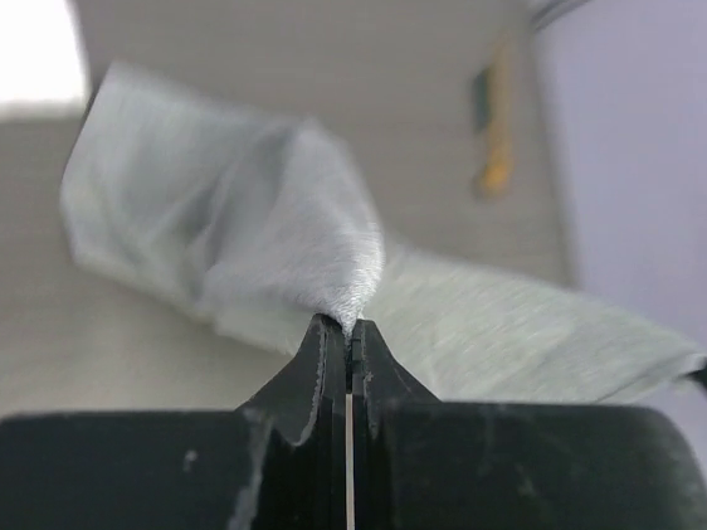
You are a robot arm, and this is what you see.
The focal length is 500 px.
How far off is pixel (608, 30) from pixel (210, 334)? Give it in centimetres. About 76.6 centimetres, straight-line.
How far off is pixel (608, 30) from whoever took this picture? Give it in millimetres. About 774 millimetres from the camera.
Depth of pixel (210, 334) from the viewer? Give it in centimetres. 42.1 centimetres or so.
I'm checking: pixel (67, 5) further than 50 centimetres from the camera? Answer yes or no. no
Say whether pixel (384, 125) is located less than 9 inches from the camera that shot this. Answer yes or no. no
